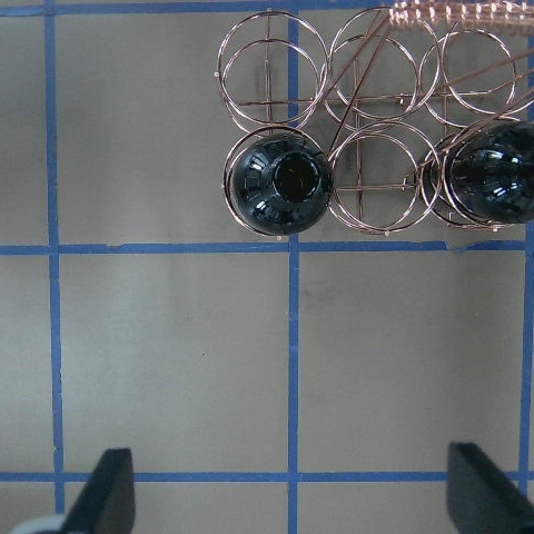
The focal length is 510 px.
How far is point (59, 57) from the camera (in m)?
0.509
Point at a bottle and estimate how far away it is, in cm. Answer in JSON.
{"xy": [508, 175], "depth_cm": 34.0}
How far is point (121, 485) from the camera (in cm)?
13.2
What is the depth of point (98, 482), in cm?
12.3
